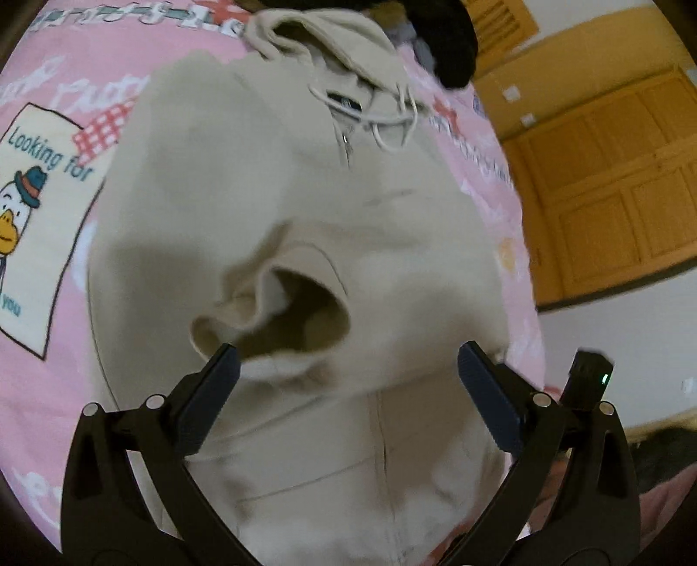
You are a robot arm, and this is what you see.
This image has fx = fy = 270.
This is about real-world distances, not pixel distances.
The spot at x=457, y=252 and the spot at x=215, y=152 sit about 14.0 inches from each other.
Measured from the camera, the spot at x=385, y=306 is 10.8 inches away.
Between the spot at x=507, y=385 and the spot at x=457, y=252, the one more in the foreground is the spot at x=507, y=385.
The distance from the camera to the spot at x=215, y=152 is 7.4 inches.
The vector from the spot at x=507, y=385 to the spot at x=385, y=306 has a length of 7.9 inches.
